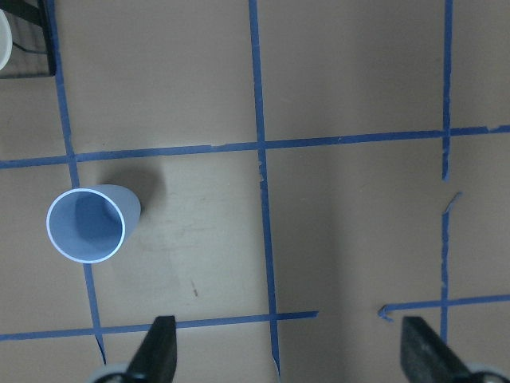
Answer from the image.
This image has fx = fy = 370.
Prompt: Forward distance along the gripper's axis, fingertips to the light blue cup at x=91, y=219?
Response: About 297 mm.

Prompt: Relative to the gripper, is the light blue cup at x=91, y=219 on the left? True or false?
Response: True.

